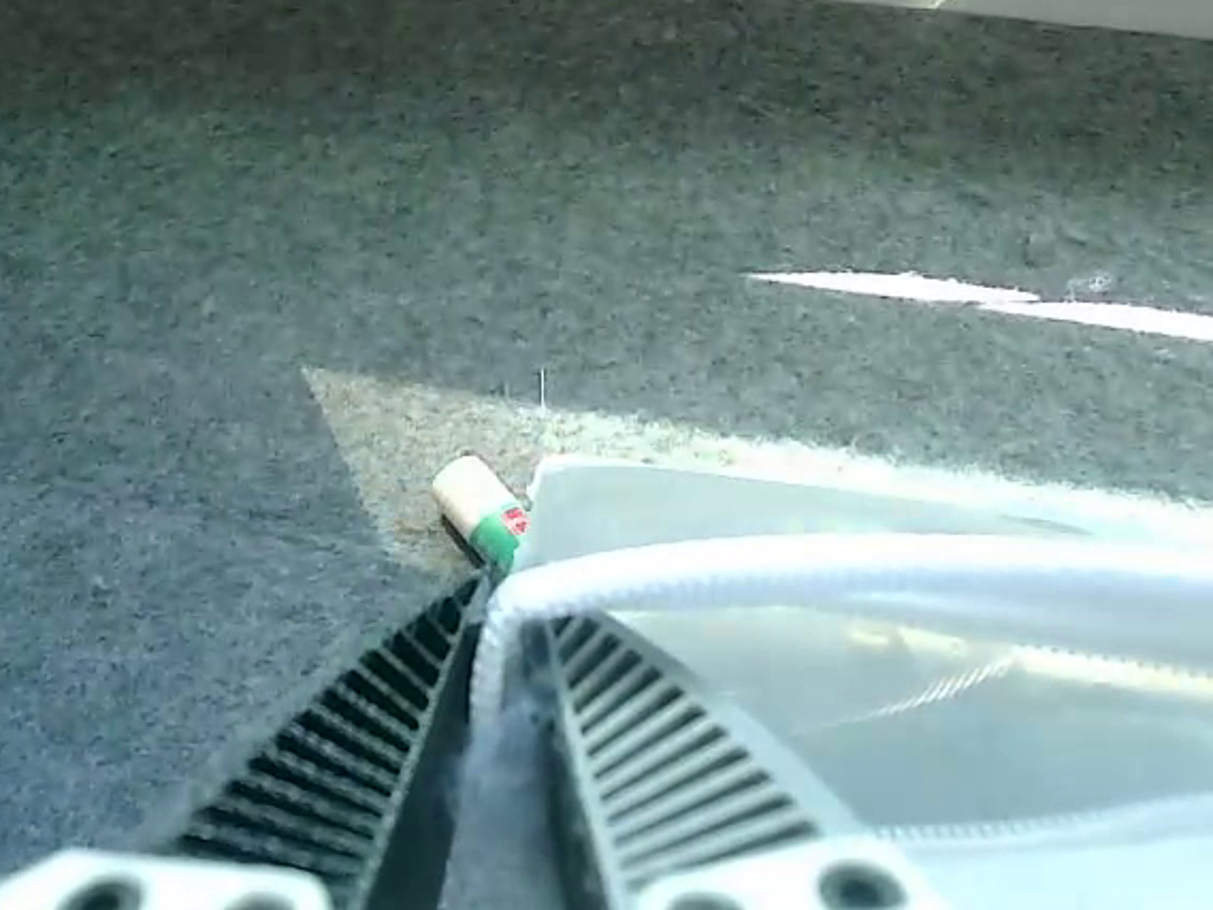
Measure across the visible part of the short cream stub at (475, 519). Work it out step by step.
Actual size ~ 2.2 cm
Edge pixels: (455, 536), (509, 491)
Size in the image = sqrt((509 - 455)**2 + (536 - 491)**2) = 70 px
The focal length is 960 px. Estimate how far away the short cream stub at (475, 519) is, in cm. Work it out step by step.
Distance from the camera = focal length * actual size / size in the image = 960 * 2.2 / 70 = 30.2 cm
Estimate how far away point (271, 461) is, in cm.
32.1
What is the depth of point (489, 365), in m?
0.337
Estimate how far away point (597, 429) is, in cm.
32.3
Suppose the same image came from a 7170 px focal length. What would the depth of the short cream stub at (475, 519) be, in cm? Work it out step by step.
Distance from the camera = focal length * actual size / size in the image = 7170 * 2.2 / 70 = 225.3 cm
